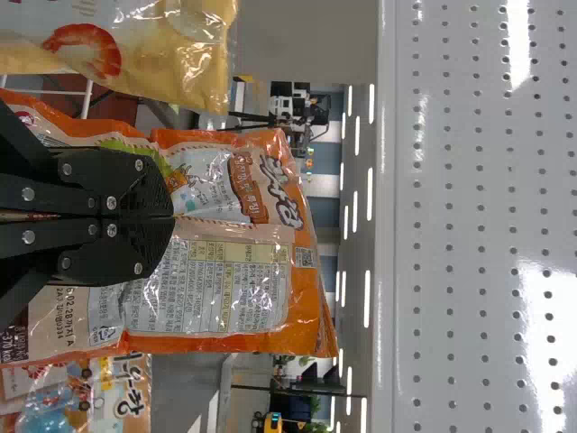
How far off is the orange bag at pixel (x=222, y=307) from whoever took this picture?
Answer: around 16.4 centimetres
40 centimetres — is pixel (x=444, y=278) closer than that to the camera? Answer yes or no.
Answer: yes
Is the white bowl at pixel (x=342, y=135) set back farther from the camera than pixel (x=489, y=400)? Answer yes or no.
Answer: no white bowl in this image
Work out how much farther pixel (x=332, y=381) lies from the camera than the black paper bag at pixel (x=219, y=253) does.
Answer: no black paper bag in this image
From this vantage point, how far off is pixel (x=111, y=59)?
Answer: around 24.1 centimetres
